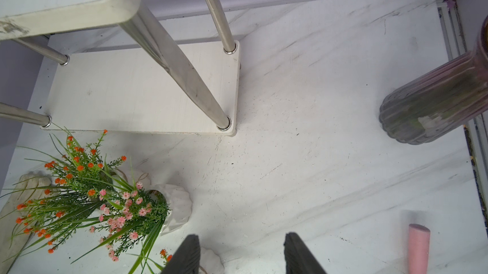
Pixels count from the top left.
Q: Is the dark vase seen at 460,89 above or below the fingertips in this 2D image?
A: Above.
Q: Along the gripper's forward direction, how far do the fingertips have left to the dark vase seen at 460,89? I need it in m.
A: 0.173 m.
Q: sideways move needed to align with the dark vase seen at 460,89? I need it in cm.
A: 27.0 cm to the right.
